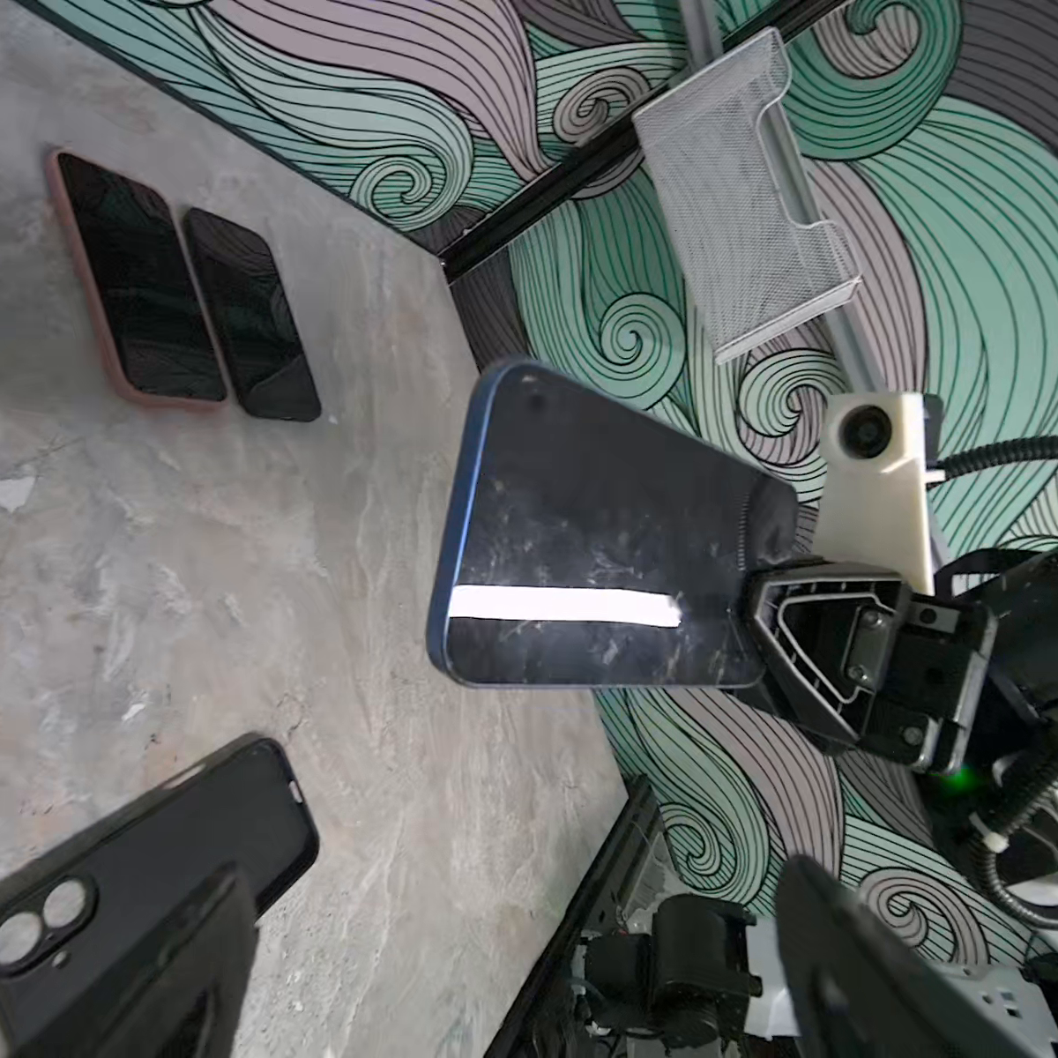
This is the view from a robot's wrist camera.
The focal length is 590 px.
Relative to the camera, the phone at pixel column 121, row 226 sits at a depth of 372 mm.
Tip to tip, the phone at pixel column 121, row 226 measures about 153 mm.
